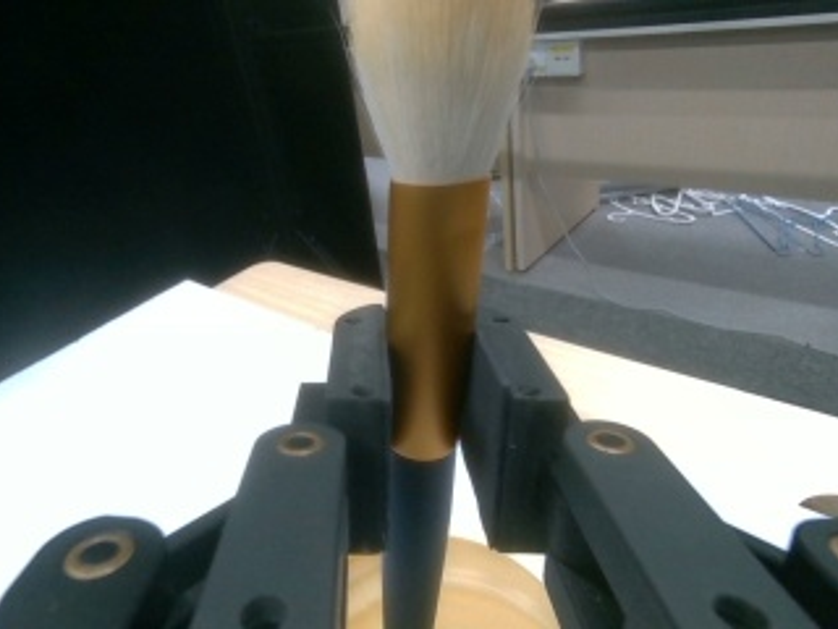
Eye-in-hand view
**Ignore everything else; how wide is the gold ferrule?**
14 mm

